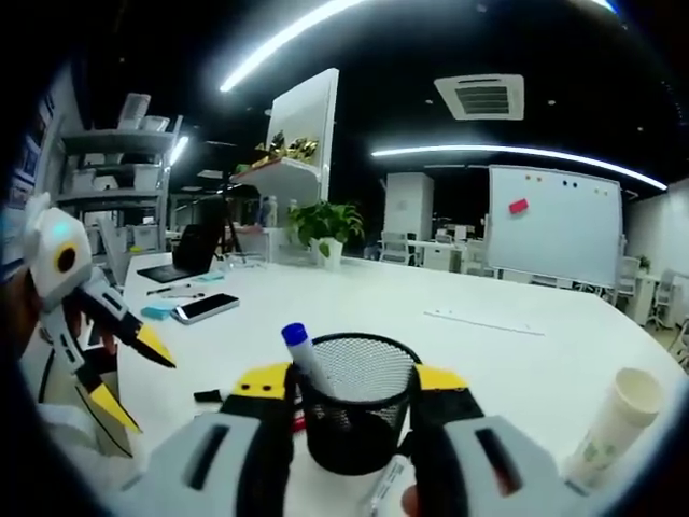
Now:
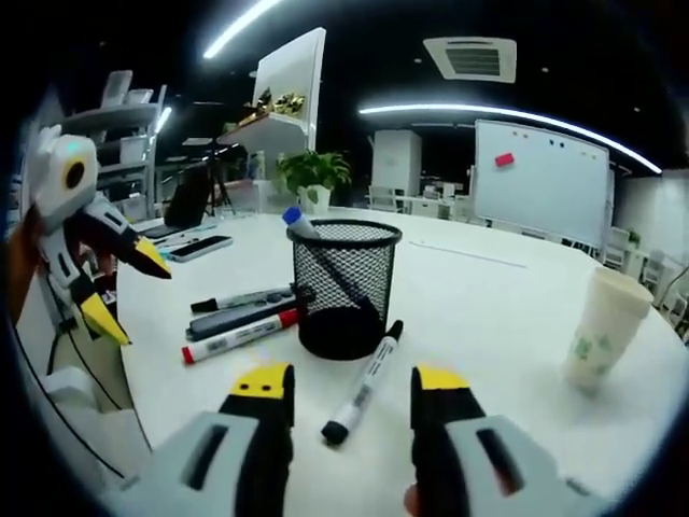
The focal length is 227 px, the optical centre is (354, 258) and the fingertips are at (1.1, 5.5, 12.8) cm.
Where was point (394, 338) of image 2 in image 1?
[405, 456]
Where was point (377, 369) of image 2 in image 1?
[386, 492]
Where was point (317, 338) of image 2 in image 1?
[325, 449]
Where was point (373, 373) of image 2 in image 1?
[381, 496]
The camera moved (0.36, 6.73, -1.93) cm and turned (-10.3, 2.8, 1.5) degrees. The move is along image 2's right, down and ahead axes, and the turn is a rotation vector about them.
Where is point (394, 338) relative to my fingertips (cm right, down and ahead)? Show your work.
In image 1: (405, 456)
Lens distortion: too large to triangulate
Depth by eye ~ 18.0 cm
Right of the camera ~ 3.4 cm
Down from the camera ~ 6.7 cm
From the fingertips = (right, down, depth) - fingertips = (3.4, 6.7, 18.0) - (1.1, 5.5, 12.8) = (2.3, 1.2, 5.2) cm
Between the fingers? no
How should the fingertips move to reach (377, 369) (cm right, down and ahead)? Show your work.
In image 1: (386, 492)
Lens distortion: too large to triangulate
Depth by eye ~ 14.2 cm
Right of the camera ~ 1.6 cm
Down from the camera ~ 7.6 cm
From the fingertips = (right, down, depth) - fingertips = (1.6, 7.6, 14.2) - (1.1, 5.5, 12.8) = (0.5, 2.1, 1.4) cm
Between the fingers? no
